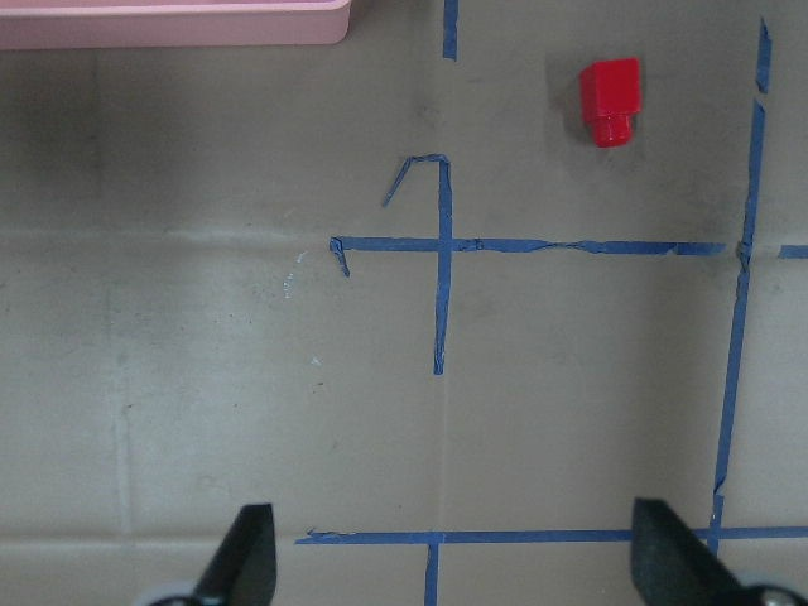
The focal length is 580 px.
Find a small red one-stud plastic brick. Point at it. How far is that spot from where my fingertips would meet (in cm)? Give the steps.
Where the fingertips would meet: at (451, 518), depth ≈ 16.0 cm
Small red one-stud plastic brick: at (609, 101), depth ≈ 40.6 cm
Forward = object depth - fingertip depth = 40.6 - 16.0 = 24.6 cm
Right of the fingertips ≈ 12.7 cm
Down from the fingertips ≈ -19.8 cm
Straight-line distance = √(forward² + right² + down²) = √(24.6² + 12.7² + (-19.8)²) = 34.0 cm
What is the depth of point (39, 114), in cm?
41.6
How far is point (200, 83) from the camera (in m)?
0.419
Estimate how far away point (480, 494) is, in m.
0.479
